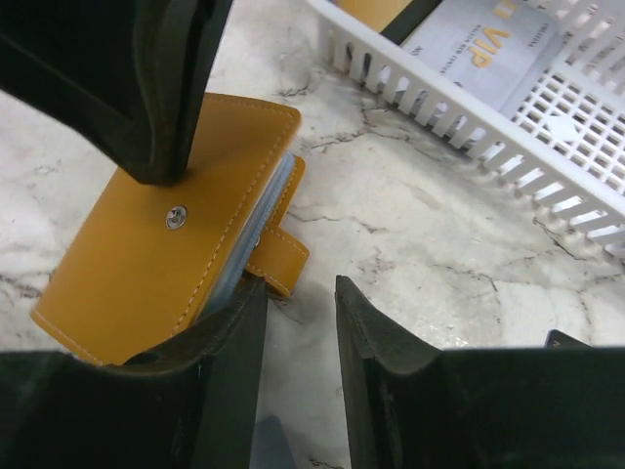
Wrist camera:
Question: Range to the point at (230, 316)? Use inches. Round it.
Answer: I'd say 4 in.

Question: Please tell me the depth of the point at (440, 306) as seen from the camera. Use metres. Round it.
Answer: It's about 0.17 m away.

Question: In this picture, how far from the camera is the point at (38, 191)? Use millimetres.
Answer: About 169 mm from the camera.

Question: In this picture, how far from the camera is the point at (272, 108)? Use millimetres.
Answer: Roughly 136 mm.

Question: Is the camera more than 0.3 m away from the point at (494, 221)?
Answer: no

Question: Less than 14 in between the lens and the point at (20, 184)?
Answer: yes

